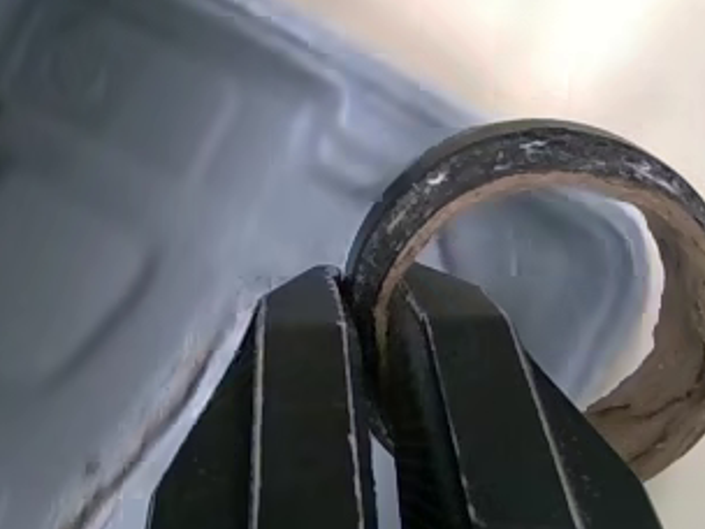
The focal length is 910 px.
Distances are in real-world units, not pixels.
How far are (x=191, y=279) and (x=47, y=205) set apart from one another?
0.087 ft

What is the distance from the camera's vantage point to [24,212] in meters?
0.14

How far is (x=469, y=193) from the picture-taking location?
0.08 m

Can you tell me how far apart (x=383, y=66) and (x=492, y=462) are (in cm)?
9.7

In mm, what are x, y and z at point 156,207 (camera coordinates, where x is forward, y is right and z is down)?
(148, -33, -9)

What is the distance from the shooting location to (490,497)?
63mm

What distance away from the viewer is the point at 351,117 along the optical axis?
15.3 cm

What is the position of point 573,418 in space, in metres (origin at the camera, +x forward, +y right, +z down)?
(0.071, 0.017, 0.012)

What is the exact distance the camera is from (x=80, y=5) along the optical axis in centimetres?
13.5

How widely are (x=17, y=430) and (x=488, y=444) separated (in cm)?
10.6

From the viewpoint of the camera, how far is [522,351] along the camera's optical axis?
0.08m

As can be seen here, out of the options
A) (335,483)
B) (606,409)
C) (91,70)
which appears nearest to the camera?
(335,483)

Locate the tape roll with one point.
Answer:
[550, 154]

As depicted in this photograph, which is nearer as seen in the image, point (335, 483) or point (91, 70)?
point (335, 483)

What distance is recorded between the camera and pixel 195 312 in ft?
0.50

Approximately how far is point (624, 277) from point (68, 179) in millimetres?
93

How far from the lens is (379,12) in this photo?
157mm
